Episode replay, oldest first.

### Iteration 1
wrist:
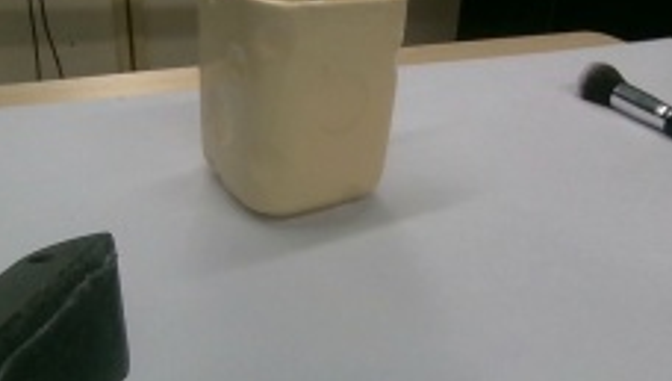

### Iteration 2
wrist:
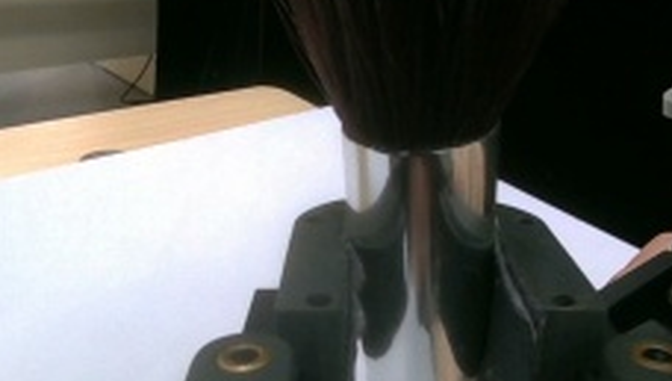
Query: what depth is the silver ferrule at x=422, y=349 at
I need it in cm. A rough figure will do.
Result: 9
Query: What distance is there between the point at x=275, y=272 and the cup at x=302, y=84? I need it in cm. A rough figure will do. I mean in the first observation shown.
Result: 8
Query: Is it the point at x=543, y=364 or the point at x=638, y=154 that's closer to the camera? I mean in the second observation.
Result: point at x=543, y=364
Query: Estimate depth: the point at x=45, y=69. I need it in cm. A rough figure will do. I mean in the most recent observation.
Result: 174
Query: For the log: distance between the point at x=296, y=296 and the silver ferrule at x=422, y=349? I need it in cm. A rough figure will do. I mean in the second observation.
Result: 2
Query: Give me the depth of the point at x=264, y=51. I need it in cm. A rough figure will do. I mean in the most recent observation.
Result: 151
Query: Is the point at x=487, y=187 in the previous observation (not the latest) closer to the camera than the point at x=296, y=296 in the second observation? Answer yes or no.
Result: No
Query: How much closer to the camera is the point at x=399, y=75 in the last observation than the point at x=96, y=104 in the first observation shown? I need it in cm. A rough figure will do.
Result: 35
